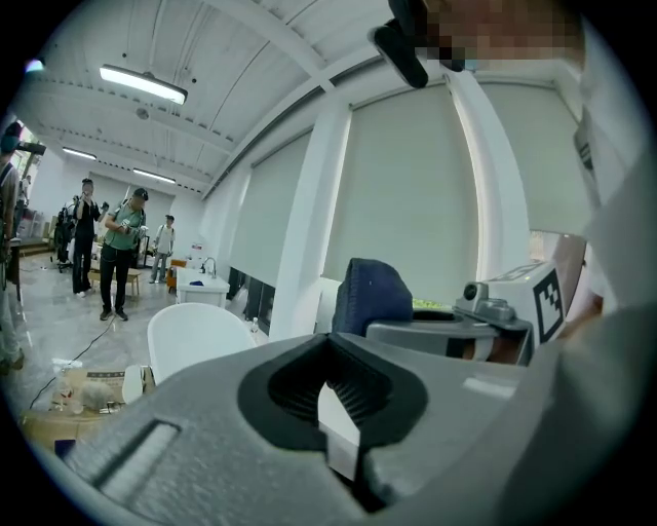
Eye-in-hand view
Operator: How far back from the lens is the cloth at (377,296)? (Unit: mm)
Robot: 118 millimetres.
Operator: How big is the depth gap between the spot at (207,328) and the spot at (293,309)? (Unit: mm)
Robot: The spot at (207,328) is farther by 182 millimetres.
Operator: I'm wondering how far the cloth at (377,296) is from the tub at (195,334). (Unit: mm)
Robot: Somewhere around 1505 millimetres.
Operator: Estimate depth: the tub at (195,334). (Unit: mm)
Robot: About 951 millimetres.
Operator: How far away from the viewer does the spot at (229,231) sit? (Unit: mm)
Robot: About 2069 millimetres from the camera.
